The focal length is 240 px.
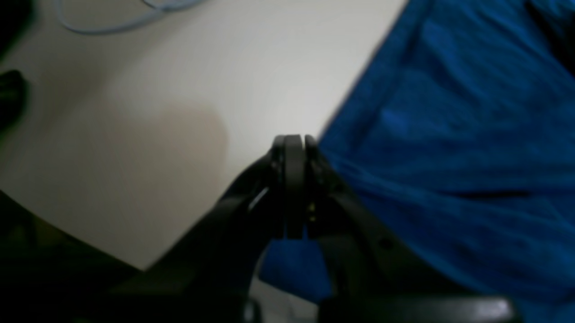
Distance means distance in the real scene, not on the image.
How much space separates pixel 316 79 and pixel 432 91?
0.08 m

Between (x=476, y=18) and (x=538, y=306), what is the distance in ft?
0.65

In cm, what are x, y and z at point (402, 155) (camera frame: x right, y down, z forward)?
(7.5, -0.6, 16.5)

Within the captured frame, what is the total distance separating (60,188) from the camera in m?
0.21

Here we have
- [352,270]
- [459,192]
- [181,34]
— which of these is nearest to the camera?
[352,270]

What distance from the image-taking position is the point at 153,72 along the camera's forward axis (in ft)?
0.74

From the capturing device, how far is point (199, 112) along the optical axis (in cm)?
20.3

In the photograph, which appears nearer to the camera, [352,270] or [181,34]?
[352,270]

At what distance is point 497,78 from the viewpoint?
0.17 m

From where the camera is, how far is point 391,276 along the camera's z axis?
0.05 meters

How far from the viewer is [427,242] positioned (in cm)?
15.3

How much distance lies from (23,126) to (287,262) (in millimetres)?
296

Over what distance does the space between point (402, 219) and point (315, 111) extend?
0.10m

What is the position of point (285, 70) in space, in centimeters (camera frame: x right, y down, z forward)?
(-0.6, -7.6, 19.7)

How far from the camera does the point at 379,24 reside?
192 mm

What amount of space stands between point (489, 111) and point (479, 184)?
5.2cm

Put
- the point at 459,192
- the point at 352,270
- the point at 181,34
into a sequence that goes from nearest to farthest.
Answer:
the point at 352,270
the point at 459,192
the point at 181,34

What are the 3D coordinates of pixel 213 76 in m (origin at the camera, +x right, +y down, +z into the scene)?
(-0.068, -0.076, 0.210)

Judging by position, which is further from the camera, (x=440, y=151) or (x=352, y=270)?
(x=440, y=151)

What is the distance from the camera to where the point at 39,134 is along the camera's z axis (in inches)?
9.13

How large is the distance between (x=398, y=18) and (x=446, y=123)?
0.09 meters

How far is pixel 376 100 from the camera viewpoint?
0.18 meters

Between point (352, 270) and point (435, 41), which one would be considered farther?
point (435, 41)
